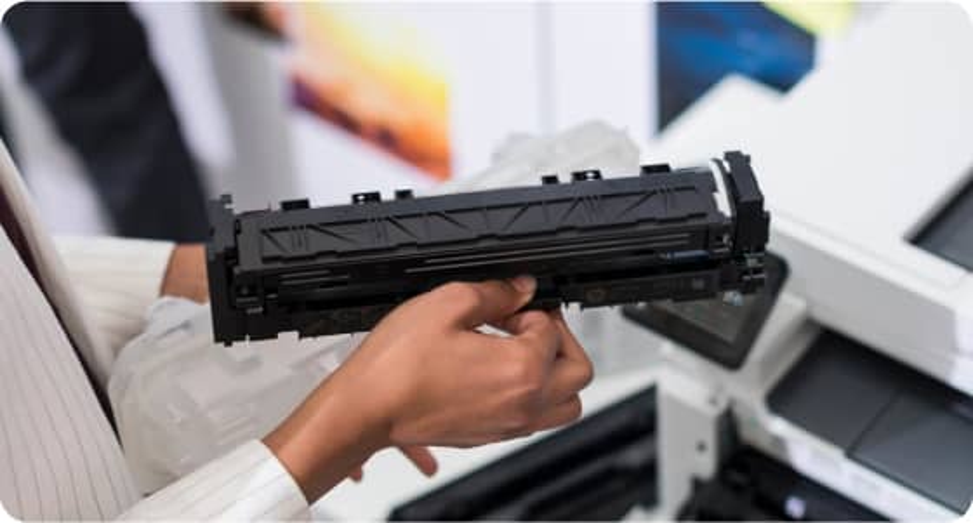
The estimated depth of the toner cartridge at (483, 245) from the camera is 46.6 in.
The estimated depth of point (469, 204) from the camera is 47.2 in.
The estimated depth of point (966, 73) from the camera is 57.1 in.
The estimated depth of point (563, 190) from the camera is 47.5 in.
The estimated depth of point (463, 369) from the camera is 45.7 in.
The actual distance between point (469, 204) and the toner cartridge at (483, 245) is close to 1.2 in.
